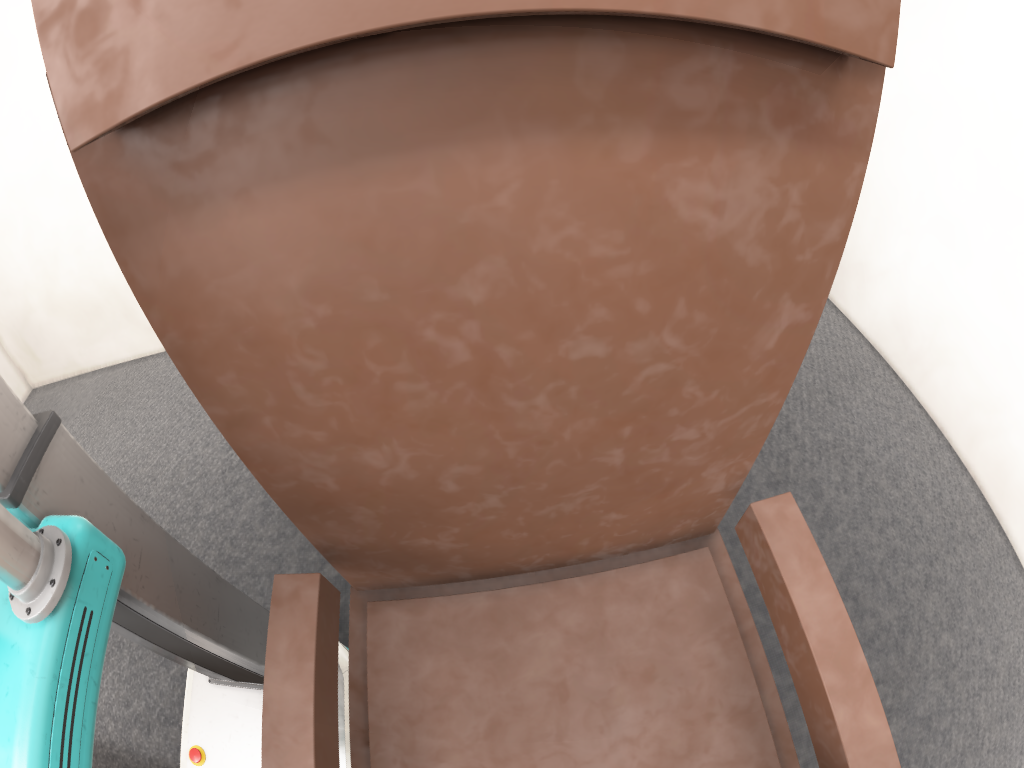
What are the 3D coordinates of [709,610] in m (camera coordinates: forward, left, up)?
(0.507, -0.257, -0.295)

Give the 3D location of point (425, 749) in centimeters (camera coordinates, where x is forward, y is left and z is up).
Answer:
(40.8, 10.1, -42.8)

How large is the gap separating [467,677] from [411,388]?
15.19 inches

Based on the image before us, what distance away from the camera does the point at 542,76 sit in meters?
0.191

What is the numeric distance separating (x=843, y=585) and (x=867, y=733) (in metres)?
0.922

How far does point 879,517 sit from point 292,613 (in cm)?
152.8

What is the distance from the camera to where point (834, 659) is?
31.1 cm

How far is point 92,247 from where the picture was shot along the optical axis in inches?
58.22

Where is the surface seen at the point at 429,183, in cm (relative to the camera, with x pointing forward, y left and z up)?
(22.4, 4.4, 10.6)

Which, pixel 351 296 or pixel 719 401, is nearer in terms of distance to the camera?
pixel 351 296

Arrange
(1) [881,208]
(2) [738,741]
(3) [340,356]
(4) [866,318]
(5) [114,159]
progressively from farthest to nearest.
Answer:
(4) [866,318]
(1) [881,208]
(2) [738,741]
(3) [340,356]
(5) [114,159]

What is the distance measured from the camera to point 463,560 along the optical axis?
1.741 ft

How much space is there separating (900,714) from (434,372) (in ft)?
4.527

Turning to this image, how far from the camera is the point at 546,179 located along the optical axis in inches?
9.09

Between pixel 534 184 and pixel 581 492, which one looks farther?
pixel 581 492

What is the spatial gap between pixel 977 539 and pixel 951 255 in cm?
100.7

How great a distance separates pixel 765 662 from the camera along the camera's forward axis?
17.66 inches

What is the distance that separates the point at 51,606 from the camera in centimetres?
18.3

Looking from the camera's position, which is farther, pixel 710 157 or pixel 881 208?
pixel 881 208

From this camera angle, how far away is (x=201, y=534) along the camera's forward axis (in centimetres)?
119.9

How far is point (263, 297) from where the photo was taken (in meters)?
0.253

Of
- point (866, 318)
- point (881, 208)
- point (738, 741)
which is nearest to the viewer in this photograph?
point (738, 741)

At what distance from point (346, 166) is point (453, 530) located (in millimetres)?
380
